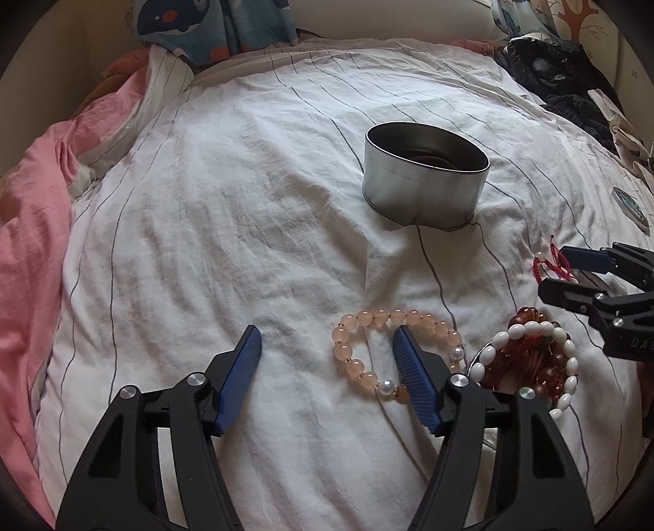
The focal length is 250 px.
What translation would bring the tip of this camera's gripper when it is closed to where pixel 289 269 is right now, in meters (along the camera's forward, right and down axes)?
(0.011, -0.020, -0.033)

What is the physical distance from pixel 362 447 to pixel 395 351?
45mm

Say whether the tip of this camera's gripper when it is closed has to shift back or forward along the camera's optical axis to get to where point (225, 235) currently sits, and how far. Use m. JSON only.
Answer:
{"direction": "forward", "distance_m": 0.025}

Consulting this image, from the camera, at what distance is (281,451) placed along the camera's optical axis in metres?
0.08

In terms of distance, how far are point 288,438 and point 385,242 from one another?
0.11 metres

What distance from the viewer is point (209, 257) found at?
14.8cm

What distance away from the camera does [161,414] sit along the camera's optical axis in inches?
2.31

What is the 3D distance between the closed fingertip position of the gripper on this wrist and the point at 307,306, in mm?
17

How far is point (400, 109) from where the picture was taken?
11.48 inches

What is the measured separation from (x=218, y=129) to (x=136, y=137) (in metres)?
0.24

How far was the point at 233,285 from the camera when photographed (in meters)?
0.14

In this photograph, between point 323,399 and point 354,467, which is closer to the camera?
point 354,467

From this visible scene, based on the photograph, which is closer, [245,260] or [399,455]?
[399,455]

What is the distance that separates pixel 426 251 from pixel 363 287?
0.05 m

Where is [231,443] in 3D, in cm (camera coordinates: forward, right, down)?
(8.5, -4.1, 7.7)

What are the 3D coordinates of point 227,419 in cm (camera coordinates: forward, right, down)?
(6.8, -3.2, 5.1)

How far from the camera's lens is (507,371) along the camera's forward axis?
96 millimetres

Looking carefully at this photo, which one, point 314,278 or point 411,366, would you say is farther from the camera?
point 314,278

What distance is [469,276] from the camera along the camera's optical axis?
0.451ft

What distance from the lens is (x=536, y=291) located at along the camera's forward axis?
129mm

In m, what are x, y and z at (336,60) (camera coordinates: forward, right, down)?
(0.501, 0.028, -0.543)

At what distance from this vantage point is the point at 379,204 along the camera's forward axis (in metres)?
0.17

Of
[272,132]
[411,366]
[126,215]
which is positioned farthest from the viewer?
[272,132]

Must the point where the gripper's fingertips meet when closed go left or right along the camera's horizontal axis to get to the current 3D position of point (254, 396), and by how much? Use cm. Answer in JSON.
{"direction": "left", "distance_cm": 3.2}

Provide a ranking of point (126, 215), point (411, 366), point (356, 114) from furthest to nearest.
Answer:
1. point (356, 114)
2. point (126, 215)
3. point (411, 366)

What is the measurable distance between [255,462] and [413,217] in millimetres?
167

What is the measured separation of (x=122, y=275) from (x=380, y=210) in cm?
19.6
